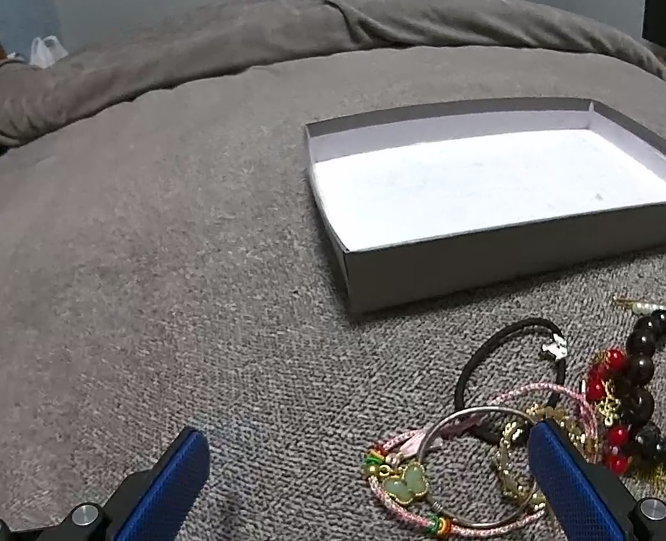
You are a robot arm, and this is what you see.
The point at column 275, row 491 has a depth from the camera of 12.9 cm.
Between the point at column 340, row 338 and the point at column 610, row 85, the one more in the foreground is the point at column 340, row 338.
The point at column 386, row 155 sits 31.9 cm from the camera.
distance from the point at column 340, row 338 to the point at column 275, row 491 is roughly 7.5 cm
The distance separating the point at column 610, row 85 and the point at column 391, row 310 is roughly 60.8 cm.
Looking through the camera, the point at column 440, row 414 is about 14.1 cm away.
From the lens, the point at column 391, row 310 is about 18.6 cm away.
